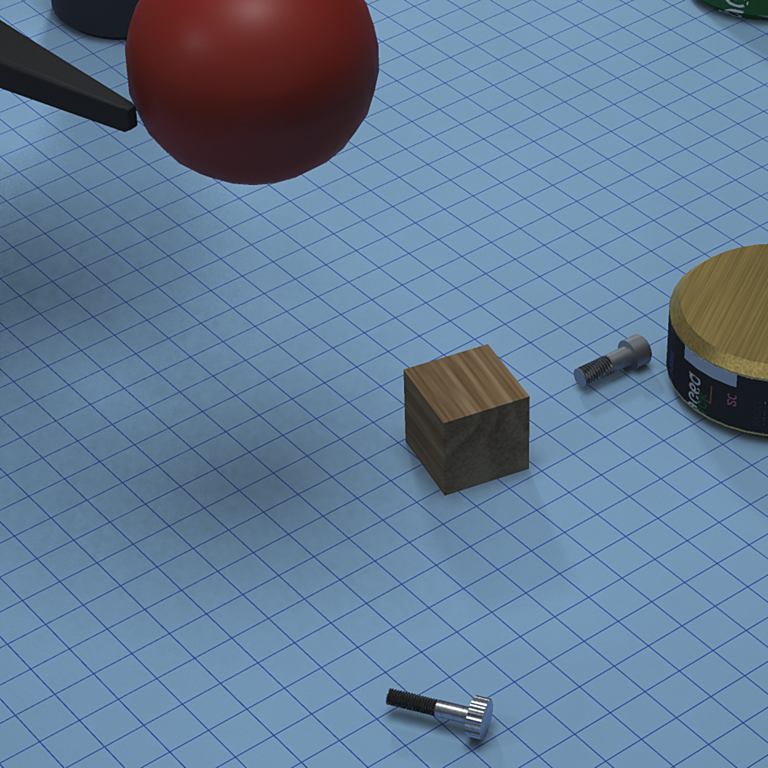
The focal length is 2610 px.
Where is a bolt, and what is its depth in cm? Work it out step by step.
Pixel: (615, 360)
Endpoints: (575, 379), (649, 344)
Apparent span = sqrt((649 - 575)^2 + (379 - 344)^2) = 82 px
Physical span: about 3.3 cm
Distance from the camera = focal length * physical span / apparent span = 2610 * 3.3 / 82 = 105.0 cm
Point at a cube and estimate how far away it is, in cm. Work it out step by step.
Pixel: (466, 419)
Endpoints: (448, 355), (486, 482)
Apparent span = sqrt((486 - 448)^2 + (482 - 355)^2) = 133 px
Physical span: about 4.9 cm
Distance from the camera = focal length * physical span / apparent span = 2610 * 4.9 / 133 = 96.2 cm
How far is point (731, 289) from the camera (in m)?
1.00
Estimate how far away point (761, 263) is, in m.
1.01
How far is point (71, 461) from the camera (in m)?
0.98
